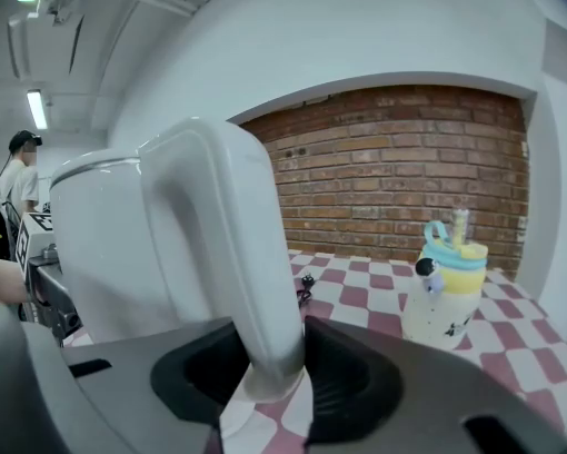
**Question:** I'd like the distance from the camera to the spot at x=305, y=387. No need to be exact.
**Answer:** ~16cm

**Question:** State how much farther from the camera the spot at x=137, y=125 is than the spot at x=299, y=227. No need to be exact.
**Answer:** ~55cm

**Question:** How far is the spot at x=238, y=206 to the spot at x=359, y=170? No need to be exact.
**Answer:** ~72cm

**Question:** Which of the two, the spot at x=359, y=170 or the spot at x=367, y=315, is further from the camera?
**Answer:** the spot at x=359, y=170

**Question:** From where this photo was taken, how far away is the spot at x=238, y=206? No need to be exact.
**Answer:** ~6cm

**Question:** How far back from the lens is the spot at x=351, y=106? No need to be exact.
**Answer:** ~62cm

**Question:** What's the 3D distance the spot at x=299, y=227 to the spot at x=137, y=125? No need to be exact.
**Answer:** ~219cm

